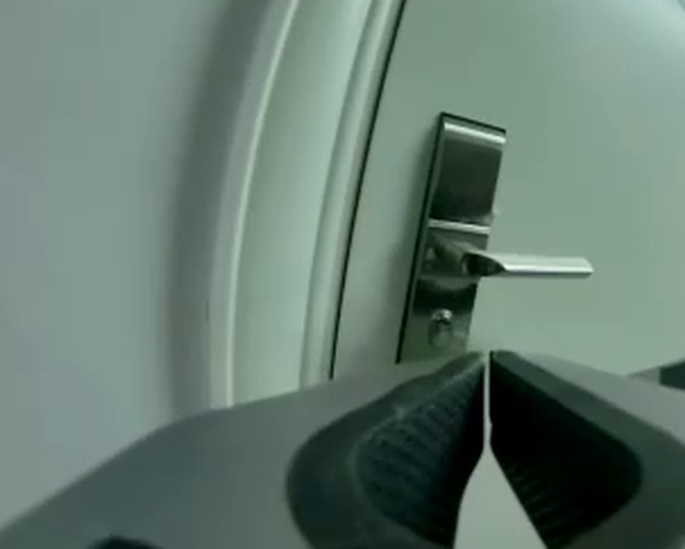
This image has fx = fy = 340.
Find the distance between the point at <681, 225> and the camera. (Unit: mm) ~307 mm
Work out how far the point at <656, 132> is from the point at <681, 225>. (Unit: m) ~0.144 m
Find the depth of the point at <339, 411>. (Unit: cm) ~8.4 cm
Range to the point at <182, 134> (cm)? ~28.1 cm
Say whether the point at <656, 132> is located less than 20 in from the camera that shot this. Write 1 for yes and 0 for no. 1
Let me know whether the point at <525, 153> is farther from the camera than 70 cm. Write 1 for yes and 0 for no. 0
